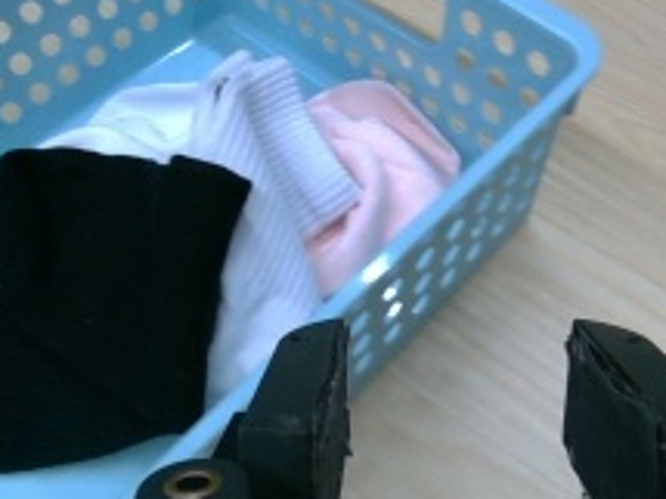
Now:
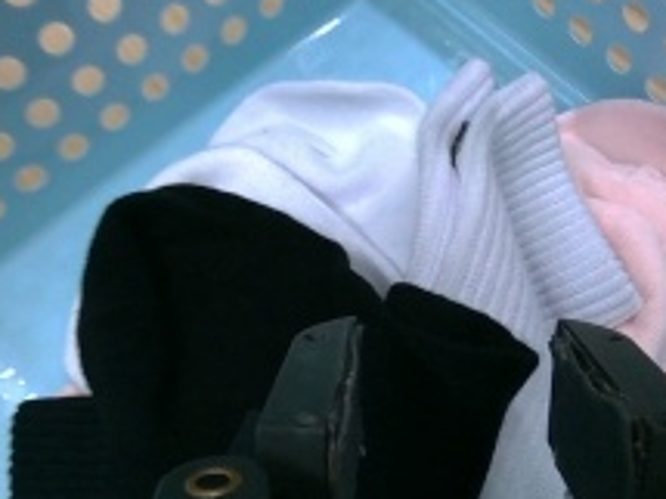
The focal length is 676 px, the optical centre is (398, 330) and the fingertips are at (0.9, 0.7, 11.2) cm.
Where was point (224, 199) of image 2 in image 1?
[87, 154]
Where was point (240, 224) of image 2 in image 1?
[96, 169]
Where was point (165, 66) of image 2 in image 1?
[46, 78]
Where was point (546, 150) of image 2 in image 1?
[289, 102]
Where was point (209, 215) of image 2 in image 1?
[75, 163]
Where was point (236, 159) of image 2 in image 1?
[97, 133]
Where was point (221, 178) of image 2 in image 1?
[85, 143]
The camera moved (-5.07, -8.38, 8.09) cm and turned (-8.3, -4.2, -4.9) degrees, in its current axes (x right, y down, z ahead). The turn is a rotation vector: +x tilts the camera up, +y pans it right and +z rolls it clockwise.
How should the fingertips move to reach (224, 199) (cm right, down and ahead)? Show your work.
Same point in image 1: (87, 154)
Lens distortion: small
With the camera's turn undone = (87, 154) rotated by (8.3, 4.2, 4.9) degrees = (151, 27)
Shift in y = 27 - 199 = -172 px
Pixels from centre = 27 - 330 = -303 px
Depth = (focal length * move down - pixels from centre * move ahead) / shift = (676 * (-8.38) - (-303) * 8.09) / (-172) = (-5664.88 - (-2451.27)) / (-172) = -3213.61 / (-172) = 18.7 cm
Right of the camera = (x - centre x) * depth / focal length = (224 - 398) * 18.7 / 676 = -4.8 cm
Down from the camera = (y - centre y) * depth / focal length = (199 - 330) * 18.7 / 676 = -3.6 cm
Offset = (right, down, depth) - fingertips = (-4.8, -3.6, 18.7) - (0.9, 0.7, 11.2) = (-5.7, -4.3, 7.5) cm
Is that point where the fingertips would close? no
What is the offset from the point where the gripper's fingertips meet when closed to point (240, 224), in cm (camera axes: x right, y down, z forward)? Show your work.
Same point in image 1: (96, 169)
Lens distortion: small
With the camera's turn undone = (96, 169) rotated by (8.3, 4.2, 4.9) degrees = (160, 43)
Shift in y = 43 - 224 = -181 px
Pixels from centre = 43 - 330 = -287 px
Depth = (focal length * move down - pixels from centre * move ahead) / shift = (676 * (-8.38) - (-287) * 8.09) / (-181) = (-5664.88 - (-2321.83)) / (-181) = -3343.05 / (-181) = 18.5 cm
Right of the camera = (x - centre x) * depth / focal length = (240 - 398) * 18.5 / 676 = -4.3 cm
Down from the camera = (y - centre y) * depth / focal length = (224 - 330) * 18.5 / 676 = -2.9 cm
Offset = (right, down, depth) - fingertips = (-4.3, -2.9, 18.5) - (0.9, 0.7, 11.2) = (-5.2, -3.6, 7.3) cm
Is that point where the fingertips would close? no
